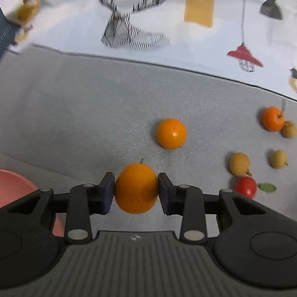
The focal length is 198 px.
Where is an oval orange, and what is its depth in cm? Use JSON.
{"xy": [136, 187], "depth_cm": 12.9}
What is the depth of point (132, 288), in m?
0.038
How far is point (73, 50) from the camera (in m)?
0.328
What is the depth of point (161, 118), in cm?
27.6
